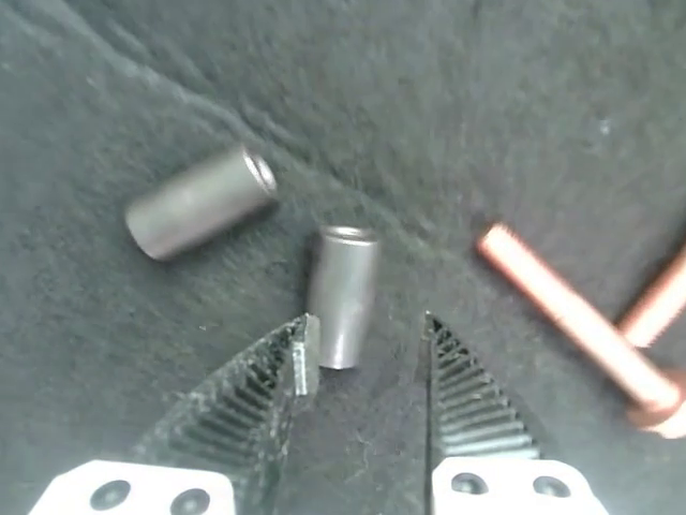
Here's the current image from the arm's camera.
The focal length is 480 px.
Is the camera closer to the spot at 494,402 than to the spot at 539,112? yes
depth from camera for the spot at 647,243
(in millimetres) approx. 129 mm
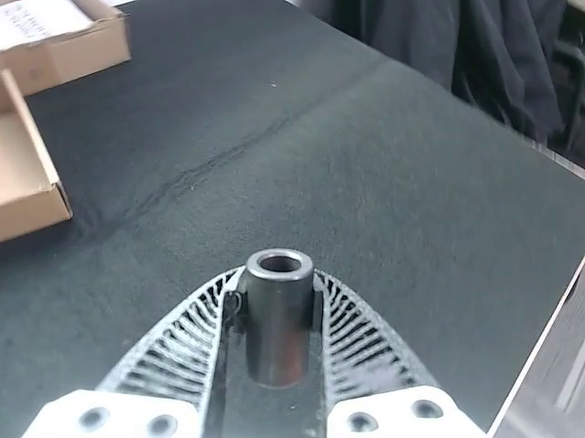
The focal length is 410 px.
Is the camera closer to the spot at 159,375 than to the spot at 403,139? yes
depth from camera for the spot at 296,44
(in millimetres) approx. 533 mm
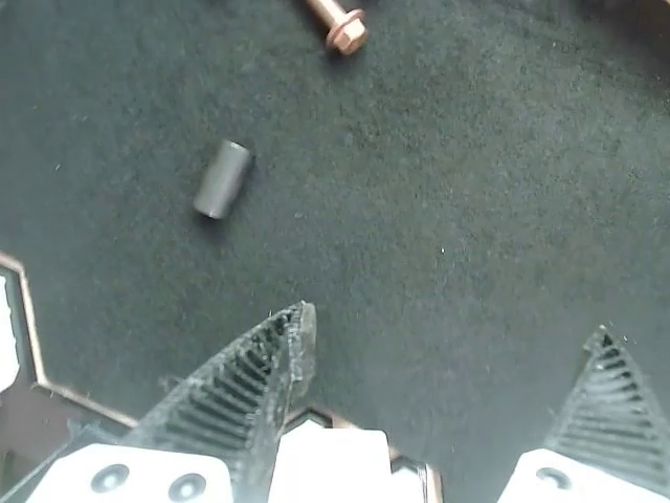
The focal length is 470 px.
depth from camera for the spot at 229,327
(in millimetres) approx. 234 mm
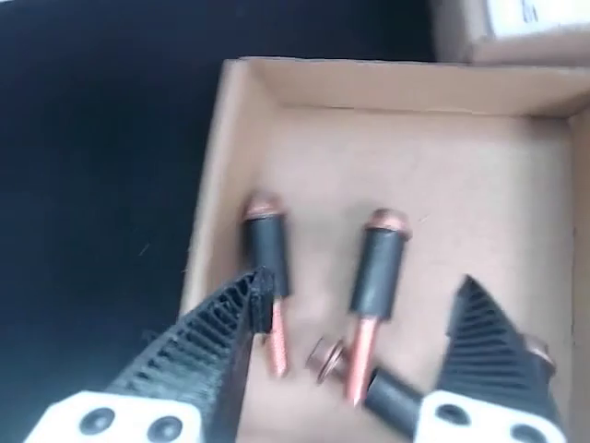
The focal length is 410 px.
depth from camera for the spot at 425,351
(in millimetres) approx. 182 mm
